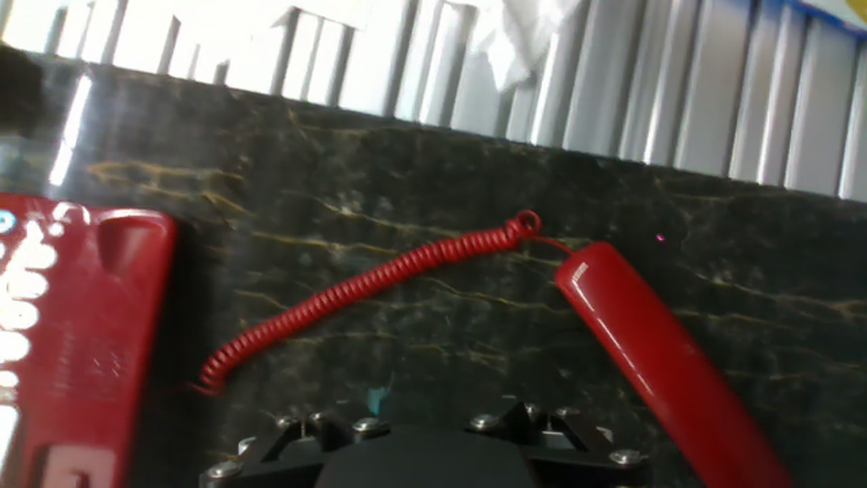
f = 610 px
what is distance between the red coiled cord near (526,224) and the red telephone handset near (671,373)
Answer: About 12.9 cm.
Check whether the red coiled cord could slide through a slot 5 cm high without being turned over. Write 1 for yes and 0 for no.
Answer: 1
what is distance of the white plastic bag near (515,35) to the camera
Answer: About 43.5 cm.
